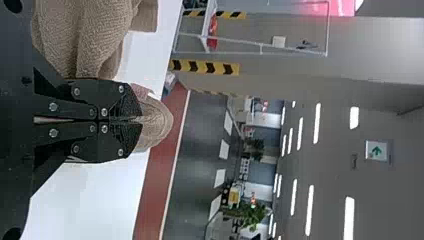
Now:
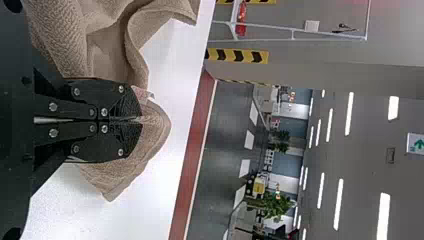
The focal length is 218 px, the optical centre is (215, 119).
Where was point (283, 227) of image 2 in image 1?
[258, 236]
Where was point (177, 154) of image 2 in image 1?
[137, 171]
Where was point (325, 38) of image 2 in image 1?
[290, 53]
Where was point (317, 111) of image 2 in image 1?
[289, 120]
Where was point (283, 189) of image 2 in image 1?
[258, 197]
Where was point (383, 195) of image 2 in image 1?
[348, 199]
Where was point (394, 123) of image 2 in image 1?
[355, 131]
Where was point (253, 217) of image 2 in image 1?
[229, 227]
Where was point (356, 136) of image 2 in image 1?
[323, 144]
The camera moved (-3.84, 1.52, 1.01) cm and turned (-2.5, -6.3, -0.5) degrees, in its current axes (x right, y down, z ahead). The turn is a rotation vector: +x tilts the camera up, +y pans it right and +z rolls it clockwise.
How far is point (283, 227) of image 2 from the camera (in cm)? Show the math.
Match in image 1: (258, 236)
Lens distortion: small
With the camera's turn undone = (258, 236) rotated by (2.5, 6.3, 0.5) degrees = (281, 228)
Disparity in x = 281 − 283 = -2 px, too small to triangulate
Depth ≈ 618.6 cm
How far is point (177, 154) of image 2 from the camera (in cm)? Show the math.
Match in image 1: (137, 171)
Lens distortion: small
With the camera's turn undone = (137, 171) rotated by (2.5, 6.3, 0.5) degrees = (163, 159)
Disparity in x = 163 − 177 = -14 px
Pixels from centre = 163 − 215 = -52 px
Depth = (focal length × move right − pixels from centre × move ahead) / disparity = (218 × (-3.84) − (-52) × 1.01) / (-14) = (-837.12 − (-52.52)) / (-14) = -784.6 / (-14) = 56.0 cm
